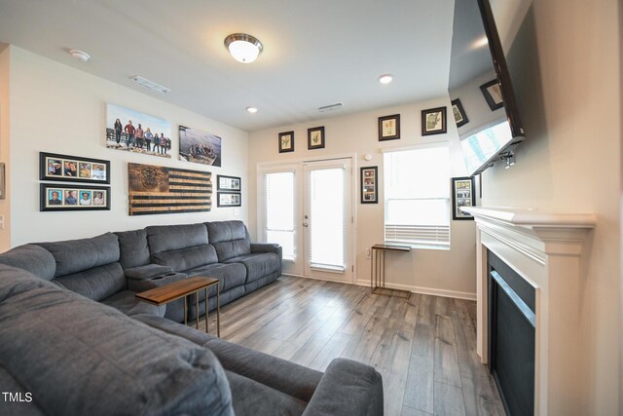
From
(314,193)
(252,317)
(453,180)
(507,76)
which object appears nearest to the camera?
(507,76)

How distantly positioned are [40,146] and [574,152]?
12.8ft

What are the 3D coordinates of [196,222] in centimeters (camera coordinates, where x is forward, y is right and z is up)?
(400, -188, -24)

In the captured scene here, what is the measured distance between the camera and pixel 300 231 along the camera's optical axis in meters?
4.50

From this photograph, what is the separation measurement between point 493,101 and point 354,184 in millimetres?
2884

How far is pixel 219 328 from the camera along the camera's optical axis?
2.48 m

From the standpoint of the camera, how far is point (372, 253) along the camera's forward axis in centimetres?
391

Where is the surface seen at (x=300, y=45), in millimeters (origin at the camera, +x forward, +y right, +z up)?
(2305, -105, 1522)

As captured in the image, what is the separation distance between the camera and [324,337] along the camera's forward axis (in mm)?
2410

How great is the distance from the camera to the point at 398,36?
7.18ft

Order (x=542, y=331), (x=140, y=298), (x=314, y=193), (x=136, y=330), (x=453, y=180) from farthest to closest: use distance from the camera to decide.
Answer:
(x=314, y=193)
(x=453, y=180)
(x=140, y=298)
(x=542, y=331)
(x=136, y=330)

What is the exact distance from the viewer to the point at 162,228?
320 centimetres

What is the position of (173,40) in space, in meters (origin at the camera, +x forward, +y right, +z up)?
(2.23, -1.25, 1.52)

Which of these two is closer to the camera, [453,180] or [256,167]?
[453,180]

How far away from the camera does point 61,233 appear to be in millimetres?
2568

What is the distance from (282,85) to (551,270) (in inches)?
121

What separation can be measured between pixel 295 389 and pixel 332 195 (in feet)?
11.1

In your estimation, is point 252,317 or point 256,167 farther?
point 256,167

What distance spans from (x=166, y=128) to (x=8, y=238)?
2.06 m

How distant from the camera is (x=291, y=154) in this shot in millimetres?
4574

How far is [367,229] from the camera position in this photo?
13.0ft

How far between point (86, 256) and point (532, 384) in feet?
10.8

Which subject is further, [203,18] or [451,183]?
[451,183]
